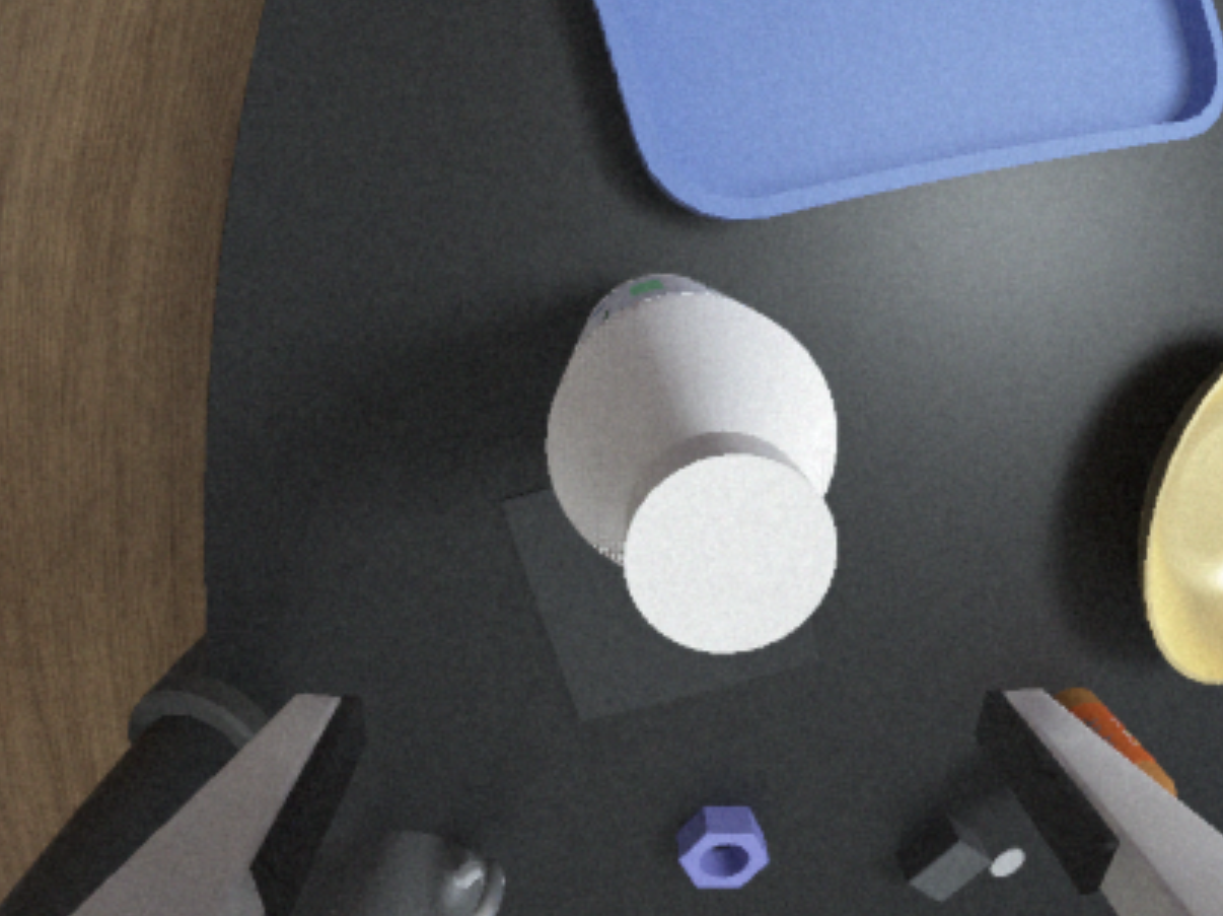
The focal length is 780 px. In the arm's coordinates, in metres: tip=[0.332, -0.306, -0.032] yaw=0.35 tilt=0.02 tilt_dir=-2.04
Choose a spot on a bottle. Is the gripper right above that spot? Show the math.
Bottle: at (710, 497)
Where the gripper would land: (664, 574)
Error right in the image ≈ 0.004 m
Error up in the image ≈ 0.026 m
Image right, in the arm's axes = (cos(yaw), sin(yaw)) = (cos(0.35), sin(0.35)) = (0.939, 0.343)
Image up, in the arm's axes = (-sin(yaw), cos(yaw)) = (-0.343, 0.939)
Move = error right × image right + error up × image up = 0.004 × (0.939, 0.343) + 0.026 × (-0.343, 0.939) = (-0.005, 0.026) m
New position = tip + move = (0.332, -0.306) + (-0.005, 0.026) = (0.327, -0.280) m
Distance to move = √((-0.005)² + 0.026²) = 0.026 m
Lined up (within 0.02 m)? 0.026 ≥ 0.02, so no
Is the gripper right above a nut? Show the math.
Nut: at (722, 859)
Where the gripper would land: (664, 574)
Error right in the image ≈ 0.047 m
Error up in the image ≈ -0.233 m
Image right, in the arm's axes = (cos(yaw), sin(yaw)) = (cos(0.35), sin(0.35)) = (0.939, 0.343)
Image up, in the arm's axes = (-sin(yaw), cos(yaw)) = (-0.343, 0.939)
Move = error right × image right + error up × image up = 0.047 × (0.939, 0.343) + (-0.233) × (-0.343, 0.939) = (0.124, -0.203) m
New position = tip + move = (0.332, -0.306) + (0.124, -0.203) = (0.456, -0.509) m
Distance to move = √(0.124² + (-0.203)²) = 0.238 m
Lined up (within 0.02 m)? 0.238 ≥ 0.02, so no
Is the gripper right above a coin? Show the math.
Coin: at (1005, 862)
Where the gripper would land: (664, 574)
Error right in the image ≈ 0.218 m
Error up in the image ≈ -0.265 m
Image right, in the arm's axes = (cos(yaw), sin(yaw)) = (cos(0.35), sin(0.35)) = (0.939, 0.343)
Image up, in the arm's axes = (-sin(yaw), cos(yaw)) = (-0.343, 0.939)
Move = error right × image right + error up × image up = 0.218 × (0.939, 0.343) + (-0.265) × (-0.343, 0.939) = (0.296, -0.174) m
New position = tip + move = (0.332, -0.306) + (0.296, -0.174) = (0.628, -0.480) m
Distance to move = √(0.296² + (-0.174)²) = 0.343 m
Lined up (within 0.02 m)? 0.343 ≥ 0.02, so no
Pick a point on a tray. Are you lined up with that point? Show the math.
Tray: at (889, 19)
Where the gripper would land: (664, 574)
Error right in the image ≈ 0.095 m
Error up in the image ≈ 0.155 m
Image right, in the arm's axes = (cos(yaw), sin(yaw)) = (cos(0.35), sin(0.35)) = (0.939, 0.343)
Image up, in the arm's axes = (-sin(yaw), cos(yaw)) = (-0.343, 0.939)
Move = error right × image right + error up × image up = 0.095 × (0.939, 0.343) + 0.155 × (-0.343, 0.939) = (0.036, 0.178) m
New position = tip + move = (0.332, -0.306) + (0.036, 0.178) = (0.368, -0.128) m
Distance to move = √(0.036² + 0.178²) = 0.182 m
Lined up (within 0.02 m)? 0.182 ≥ 0.02, so no
